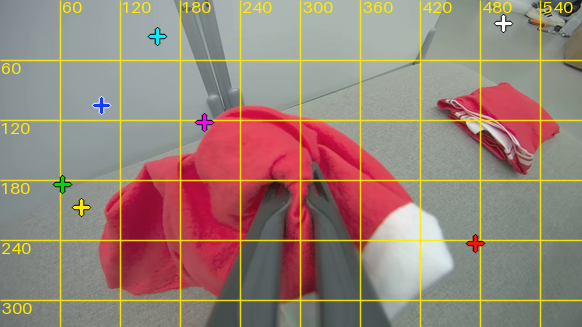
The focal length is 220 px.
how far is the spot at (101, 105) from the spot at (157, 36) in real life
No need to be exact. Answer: 22 centimetres
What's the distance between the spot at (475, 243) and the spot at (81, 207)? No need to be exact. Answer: 56 centimetres
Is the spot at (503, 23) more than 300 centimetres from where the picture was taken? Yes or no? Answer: No
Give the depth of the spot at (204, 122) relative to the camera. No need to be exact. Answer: 73 centimetres
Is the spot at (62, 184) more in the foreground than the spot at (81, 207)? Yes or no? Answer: No
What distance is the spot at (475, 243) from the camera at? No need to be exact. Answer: 29 centimetres
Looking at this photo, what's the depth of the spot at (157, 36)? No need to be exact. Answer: 50 centimetres
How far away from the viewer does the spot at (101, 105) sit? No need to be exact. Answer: 53 centimetres
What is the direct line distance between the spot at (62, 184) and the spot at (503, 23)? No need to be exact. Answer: 287 centimetres
